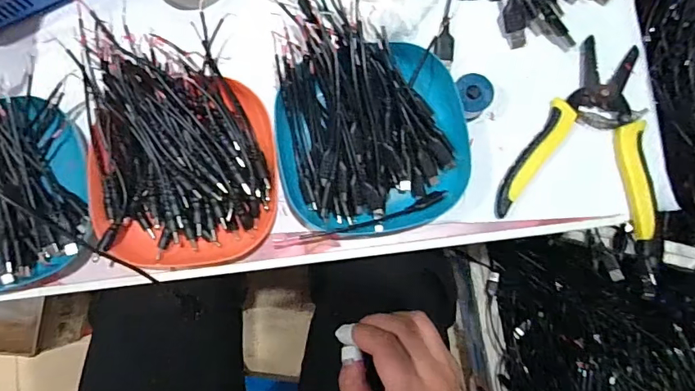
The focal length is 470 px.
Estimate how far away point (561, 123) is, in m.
0.360
